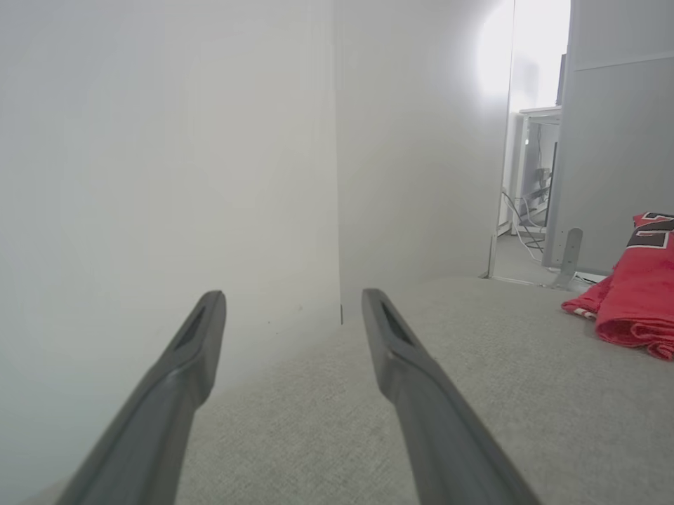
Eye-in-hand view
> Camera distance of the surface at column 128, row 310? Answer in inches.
~13.1 in
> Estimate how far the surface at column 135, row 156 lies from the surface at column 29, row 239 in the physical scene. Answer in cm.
~11.9 cm
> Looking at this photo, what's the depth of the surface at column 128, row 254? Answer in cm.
~32.5 cm
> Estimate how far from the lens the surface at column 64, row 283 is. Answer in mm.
~284 mm
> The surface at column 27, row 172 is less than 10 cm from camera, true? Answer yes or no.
no
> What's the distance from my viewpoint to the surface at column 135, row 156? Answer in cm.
~31.4 cm
